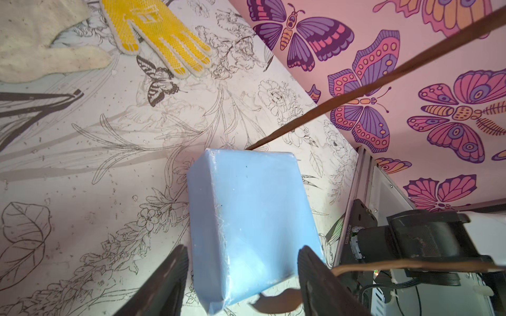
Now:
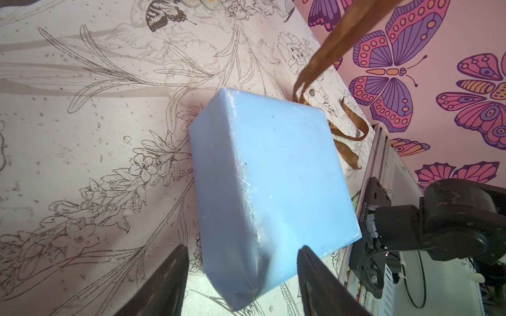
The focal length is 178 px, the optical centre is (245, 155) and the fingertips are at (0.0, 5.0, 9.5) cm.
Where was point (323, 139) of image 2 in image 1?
[292, 179]
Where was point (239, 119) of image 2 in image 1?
[219, 172]
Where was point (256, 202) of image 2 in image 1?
[229, 234]
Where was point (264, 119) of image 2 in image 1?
[241, 169]
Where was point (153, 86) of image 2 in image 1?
[154, 151]
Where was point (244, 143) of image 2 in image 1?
[222, 190]
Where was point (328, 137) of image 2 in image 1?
[297, 177]
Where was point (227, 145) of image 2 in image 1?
[209, 192]
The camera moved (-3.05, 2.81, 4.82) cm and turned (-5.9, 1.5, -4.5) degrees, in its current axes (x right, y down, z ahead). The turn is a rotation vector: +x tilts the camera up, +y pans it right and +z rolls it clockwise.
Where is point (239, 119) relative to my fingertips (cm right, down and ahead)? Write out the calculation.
Match in image 1: (219, 172)
Lens distortion: small, but non-square pixels can throw off triangulation
Depth by eye ≈ 12.7 cm
Right of the camera ≈ -0.4 cm
Down from the camera ≈ -2.4 cm
From the fingertips = (right, down, depth) − fingertips = (-0.4, -2.4, 12.7) − (0.0, 5.0, 9.5) = (-0.4, -7.4, 3.2) cm
Between the fingers? no
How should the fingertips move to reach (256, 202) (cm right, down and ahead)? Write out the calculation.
Match in image 1: (229, 234)
Lens distortion: small
Corrected for the turn = (229, 234) rotated by (5.9, -1.5, 4.5) degrees = (220, 212)
Shift in x = 220 − 256 = -36 px
Pixels from centre = 220 − 245 = -25 px
Depth = (focal length × move right − pixels from centre × move ahead) / shift = (178 × (-3.05) − (-25) × 4.82) / (-36) = (-542.9 − (-120.5)) / (-36) = -422.4 / (-36) = 11.7 cm
Right of the camera = (x − centre x) × depth / focal length = (256 − 245) × 11.7 / 178 = 0.7 cm
Down from the camera = (y − centre y) × depth / focal length = (202 − 155) × 11.7 / 178 = 3.1 cm
From the fingertips = (right, down, depth) − fingertips = (0.7, 3.1, 11.7) − (0.0, 5.0, 9.5) = (0.7, -1.9, 2.2) cm
Between the fingers? no
